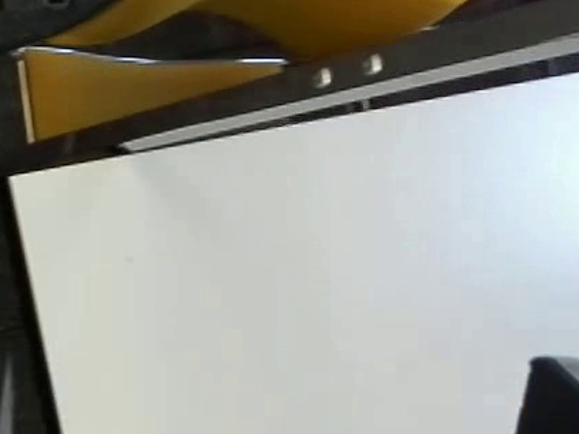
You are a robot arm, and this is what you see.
Q1. At what distance from the camera does the surface at [187, 314] appear? Roughly is fine.
A1. The surface at [187, 314] sits 0.9 m from the camera.

Q2. What's the depth of the surface at [538, 296] in this frame? Roughly is fine.
A2. The depth of the surface at [538, 296] is 1.3 m.

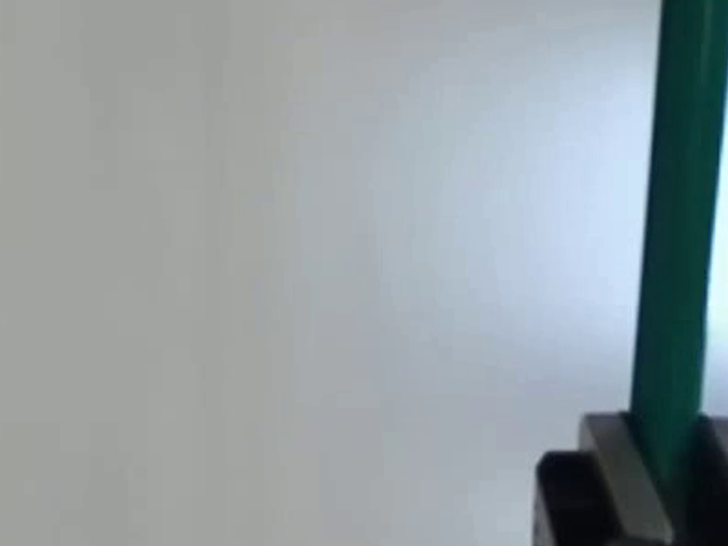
Q3. At what distance from the camera does the surface at [614, 57] appear? Roughly is fine.
A3. The surface at [614, 57] sits 1.1 m from the camera.

Q4. What's the depth of the surface at [159, 70] in this frame? Roughly is fine.
A4. The depth of the surface at [159, 70] is 0.6 m.

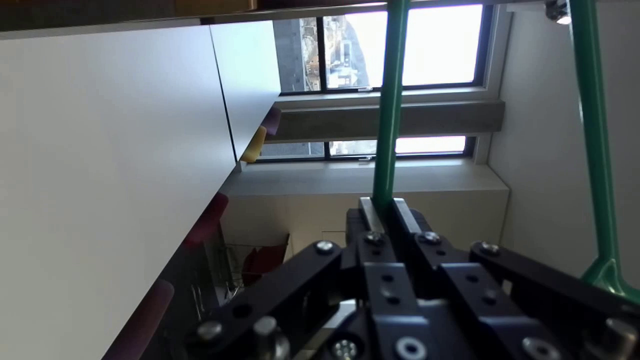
Q5. At what distance from the camera does the surface at [248, 261] appear? Roughly is fine.
A5. The surface at [248, 261] sits 3.2 m from the camera.

Q6. What's the depth of the surface at [267, 45] in this frame? Roughly is fine.
A6. The depth of the surface at [267, 45] is 2.8 m.

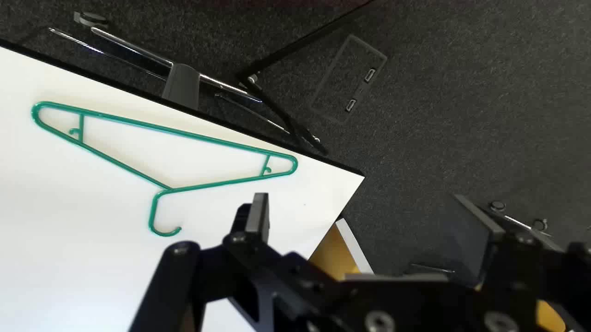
Q7. At what distance from the camera does the surface at [316, 194] appear? Roughly is fine.
A7. The surface at [316, 194] sits 0.7 m from the camera.

Q8. What's the depth of the surface at [268, 18] in this frame? Roughly is fine.
A8. The depth of the surface at [268, 18] is 1.1 m.

